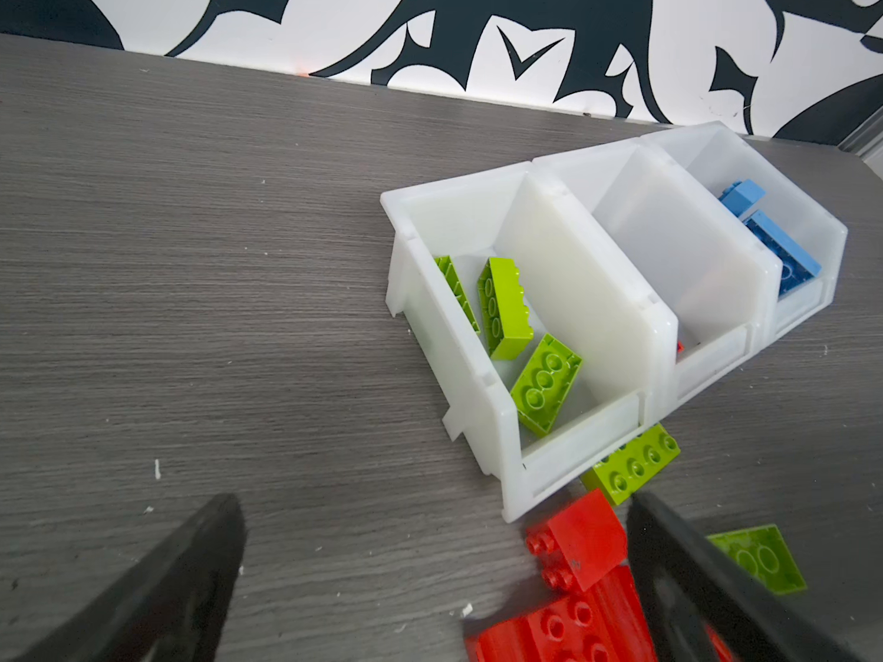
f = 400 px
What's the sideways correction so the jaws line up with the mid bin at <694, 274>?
217mm right.
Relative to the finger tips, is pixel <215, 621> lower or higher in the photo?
Lower.
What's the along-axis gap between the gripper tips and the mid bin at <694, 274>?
Approximately 229mm.
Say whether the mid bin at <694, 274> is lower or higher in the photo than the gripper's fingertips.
Higher.
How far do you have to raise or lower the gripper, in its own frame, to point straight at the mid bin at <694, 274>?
44mm down.
